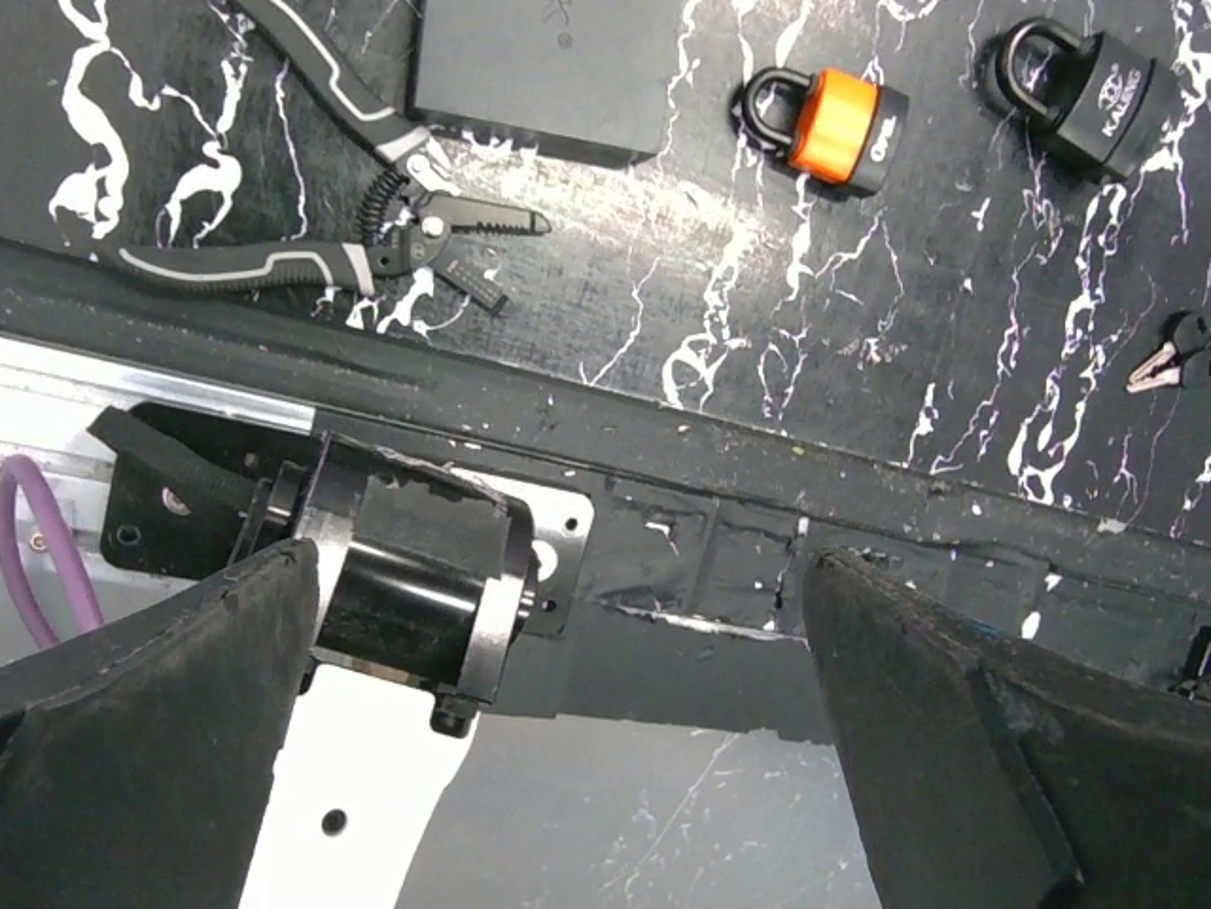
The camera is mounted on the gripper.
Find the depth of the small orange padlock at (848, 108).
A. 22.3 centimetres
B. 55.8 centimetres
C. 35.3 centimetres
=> C
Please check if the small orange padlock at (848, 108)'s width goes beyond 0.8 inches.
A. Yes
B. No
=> A
